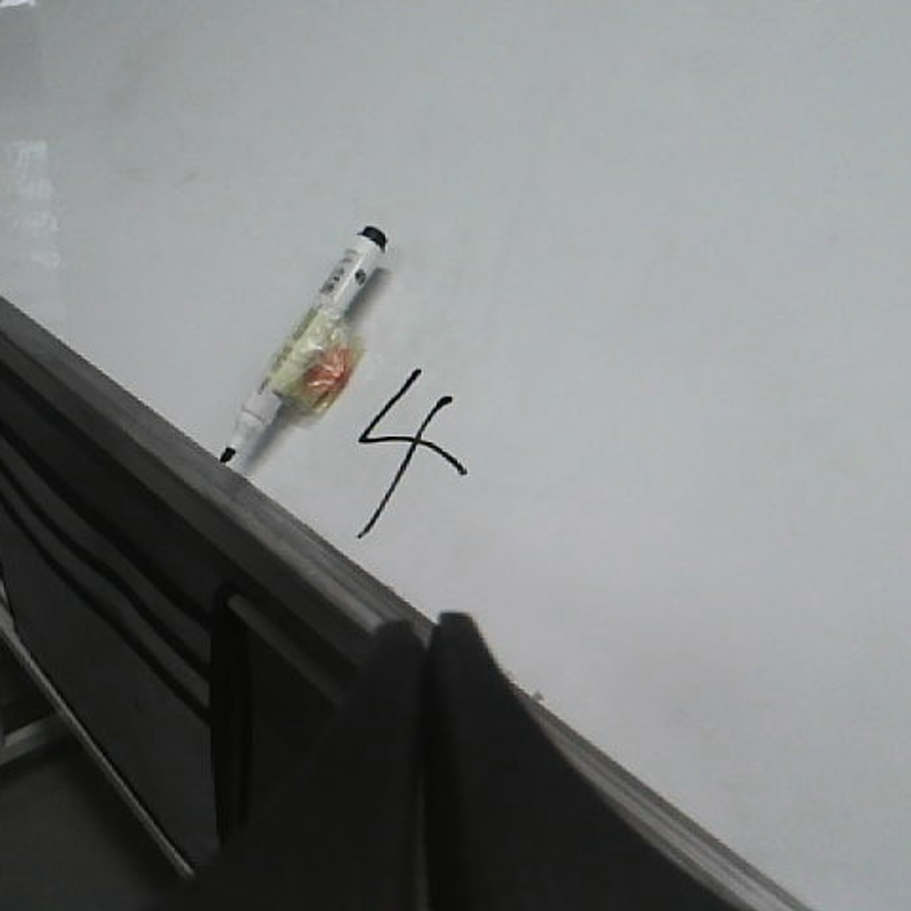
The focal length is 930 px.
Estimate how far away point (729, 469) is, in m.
0.332
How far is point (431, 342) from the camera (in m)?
0.422
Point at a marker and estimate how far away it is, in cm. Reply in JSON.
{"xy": [348, 276], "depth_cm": 44.4}
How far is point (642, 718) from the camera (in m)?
0.307
